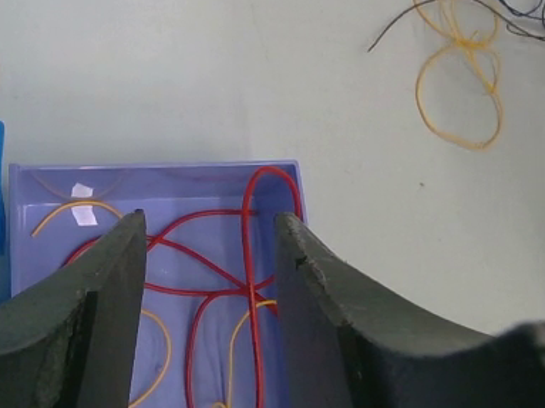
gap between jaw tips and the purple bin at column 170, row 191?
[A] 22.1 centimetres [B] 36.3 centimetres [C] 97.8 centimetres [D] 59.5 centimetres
A

